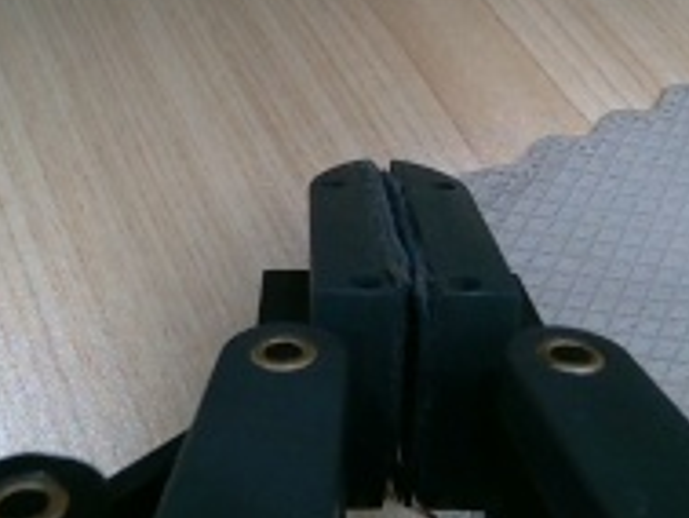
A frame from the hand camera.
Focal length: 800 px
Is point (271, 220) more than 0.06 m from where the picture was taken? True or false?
true
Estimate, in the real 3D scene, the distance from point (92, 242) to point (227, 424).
Around 0.059 m.
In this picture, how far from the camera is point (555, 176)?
0.125 m, roughly.
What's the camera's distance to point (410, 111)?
Depth: 0.128 m.
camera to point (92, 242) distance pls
0.112 m.
